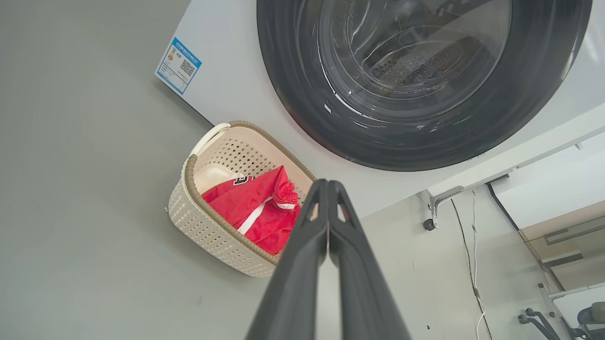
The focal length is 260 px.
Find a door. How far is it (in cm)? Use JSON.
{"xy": [426, 134], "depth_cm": 46.3}
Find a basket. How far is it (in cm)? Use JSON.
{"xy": [214, 229], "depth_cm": 38.8}
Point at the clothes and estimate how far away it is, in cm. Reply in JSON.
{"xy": [257, 207], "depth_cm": 47.9}
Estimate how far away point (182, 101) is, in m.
0.59
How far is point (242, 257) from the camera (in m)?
0.43
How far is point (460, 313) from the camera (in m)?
1.14
